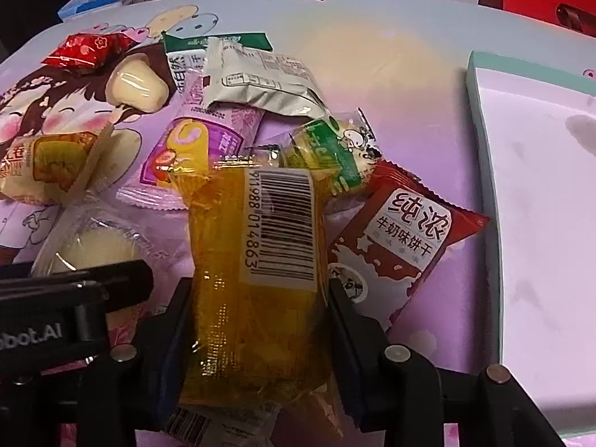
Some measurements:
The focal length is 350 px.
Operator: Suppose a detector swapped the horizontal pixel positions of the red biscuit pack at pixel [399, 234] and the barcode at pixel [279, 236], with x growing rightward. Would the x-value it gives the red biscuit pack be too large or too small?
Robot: Too small.
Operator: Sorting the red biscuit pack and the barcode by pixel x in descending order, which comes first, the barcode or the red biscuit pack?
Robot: The red biscuit pack.
